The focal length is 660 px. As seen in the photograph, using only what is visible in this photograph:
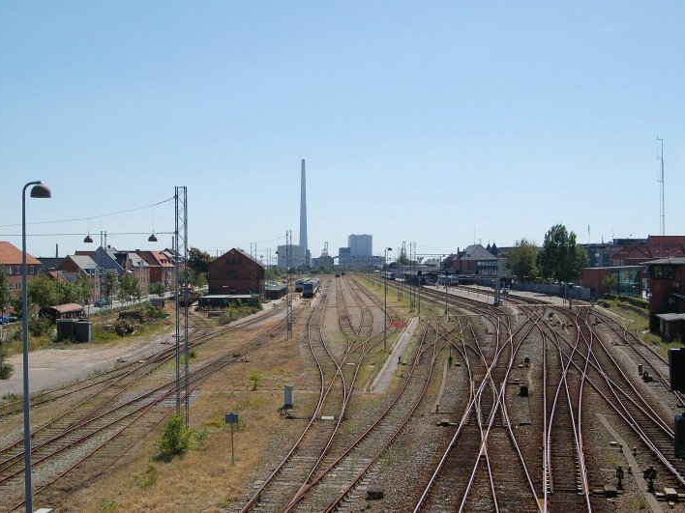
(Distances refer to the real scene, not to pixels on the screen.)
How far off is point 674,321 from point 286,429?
2901cm

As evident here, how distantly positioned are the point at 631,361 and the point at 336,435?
21.3 m

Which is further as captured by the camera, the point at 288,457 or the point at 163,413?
the point at 163,413

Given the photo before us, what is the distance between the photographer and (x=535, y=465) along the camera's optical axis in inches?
708

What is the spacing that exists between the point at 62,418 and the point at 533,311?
153 ft

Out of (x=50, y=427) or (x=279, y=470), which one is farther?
(x=50, y=427)

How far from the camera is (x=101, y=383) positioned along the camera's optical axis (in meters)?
32.2

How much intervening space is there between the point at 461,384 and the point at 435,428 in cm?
784

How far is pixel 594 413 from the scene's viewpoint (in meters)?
24.1

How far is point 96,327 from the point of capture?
171ft

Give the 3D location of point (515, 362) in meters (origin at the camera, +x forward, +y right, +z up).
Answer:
(35.20, 9.21, -5.68)

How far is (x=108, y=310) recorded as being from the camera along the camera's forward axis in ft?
240

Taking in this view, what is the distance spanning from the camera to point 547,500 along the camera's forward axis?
15236 mm

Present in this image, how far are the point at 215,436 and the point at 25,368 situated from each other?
32.2ft

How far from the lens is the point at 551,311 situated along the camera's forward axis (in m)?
60.6

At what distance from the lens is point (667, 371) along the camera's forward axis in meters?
31.9

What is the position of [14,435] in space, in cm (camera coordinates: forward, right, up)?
(2224, -1114, -609)

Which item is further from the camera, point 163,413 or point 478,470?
point 163,413

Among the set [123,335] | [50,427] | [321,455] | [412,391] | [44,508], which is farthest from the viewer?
[123,335]

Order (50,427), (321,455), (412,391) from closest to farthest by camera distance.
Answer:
(321,455) → (50,427) → (412,391)

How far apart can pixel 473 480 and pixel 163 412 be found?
13516 millimetres

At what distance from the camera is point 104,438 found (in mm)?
21735

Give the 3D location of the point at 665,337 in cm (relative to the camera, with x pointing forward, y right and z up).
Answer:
(4184, 2039, -514)
